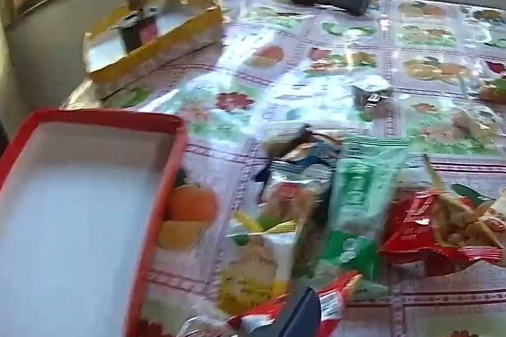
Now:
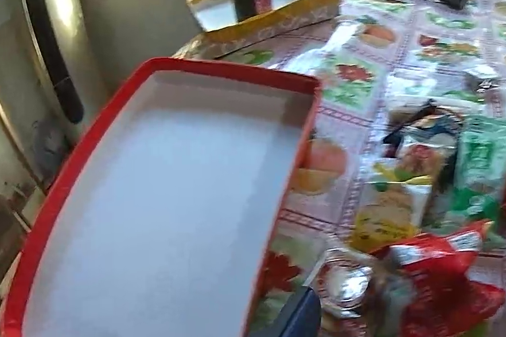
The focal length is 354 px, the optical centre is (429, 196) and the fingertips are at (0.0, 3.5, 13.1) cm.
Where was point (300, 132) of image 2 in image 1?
[159, 182]
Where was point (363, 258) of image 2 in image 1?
[222, 328]
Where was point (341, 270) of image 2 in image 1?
out of view
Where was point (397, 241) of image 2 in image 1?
[261, 303]
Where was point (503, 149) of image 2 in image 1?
[385, 176]
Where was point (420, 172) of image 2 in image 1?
[287, 215]
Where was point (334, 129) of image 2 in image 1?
[206, 170]
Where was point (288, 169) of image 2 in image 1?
[145, 227]
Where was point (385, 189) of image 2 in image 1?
[246, 242]
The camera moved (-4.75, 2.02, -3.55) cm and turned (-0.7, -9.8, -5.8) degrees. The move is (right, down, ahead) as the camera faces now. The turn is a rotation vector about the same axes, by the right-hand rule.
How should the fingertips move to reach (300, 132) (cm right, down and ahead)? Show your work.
In image 1: (159, 182)
Lens distortion: too large to triangulate
Depth by eye ≈ 27.0 cm
Right of the camera ≈ -10.4 cm
Down from the camera ≈ -5.2 cm
Offset = (right, down, depth) - fingertips = (-10.4, -5.2, 27.0) - (0.0, 3.5, 13.1) = (-10.4, -8.7, 13.9) cm
Would the fingertips close on that exact spot? no
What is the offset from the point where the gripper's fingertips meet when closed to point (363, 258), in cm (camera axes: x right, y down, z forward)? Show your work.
In image 1: (222, 328)
Lens distortion: too large to triangulate
Depth by eye ≈ 20.9 cm
Right of the camera = (x - centre x) * depth / focal length = (363 - 429) * 20.9 / 354 = -3.9 cm
Down from the camera = (y - centre y) * depth / focal length = (258 - 196) * 20.9 / 354 = 3.7 cm
Offset = (right, down, depth) - fingertips = (-3.9, 3.7, 20.9) - (0.0, 3.5, 13.1) = (-3.9, 0.2, 7.8) cm
Would the fingertips close on that exact spot? no
